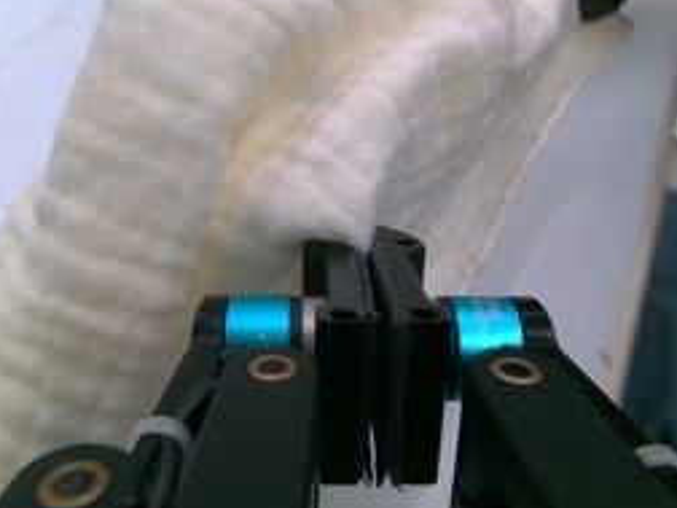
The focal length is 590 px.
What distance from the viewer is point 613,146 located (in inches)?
9.82

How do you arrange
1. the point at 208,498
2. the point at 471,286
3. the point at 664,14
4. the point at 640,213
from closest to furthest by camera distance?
1. the point at 208,498
2. the point at 471,286
3. the point at 640,213
4. the point at 664,14

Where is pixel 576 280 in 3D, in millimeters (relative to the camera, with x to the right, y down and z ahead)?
(84, 9, 212)

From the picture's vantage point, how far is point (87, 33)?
0.25 m

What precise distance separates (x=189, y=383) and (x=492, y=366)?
1.52 inches

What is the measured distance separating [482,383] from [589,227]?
0.574 ft

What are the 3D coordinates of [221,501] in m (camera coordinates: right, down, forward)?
(-0.011, 0.022, 0.052)

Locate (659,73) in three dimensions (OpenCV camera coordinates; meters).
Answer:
(0.148, -0.083, 0.277)

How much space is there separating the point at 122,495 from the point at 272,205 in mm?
71

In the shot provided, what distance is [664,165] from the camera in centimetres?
25.0

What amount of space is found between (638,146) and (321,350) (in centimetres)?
22.0

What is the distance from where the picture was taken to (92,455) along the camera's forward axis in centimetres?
5.7

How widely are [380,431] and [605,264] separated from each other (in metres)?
0.16

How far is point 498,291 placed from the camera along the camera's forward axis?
0.21 metres

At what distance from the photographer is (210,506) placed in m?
0.05

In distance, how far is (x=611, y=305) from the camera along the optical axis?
0.21 metres

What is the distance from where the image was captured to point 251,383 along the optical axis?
6.9cm

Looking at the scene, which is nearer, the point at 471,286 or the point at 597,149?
the point at 471,286

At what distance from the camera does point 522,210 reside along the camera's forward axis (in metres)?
0.23

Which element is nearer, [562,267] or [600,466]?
[600,466]

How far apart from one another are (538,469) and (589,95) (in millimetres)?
243

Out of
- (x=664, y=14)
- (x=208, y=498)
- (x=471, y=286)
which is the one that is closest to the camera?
(x=208, y=498)

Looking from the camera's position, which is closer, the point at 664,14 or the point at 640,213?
the point at 640,213
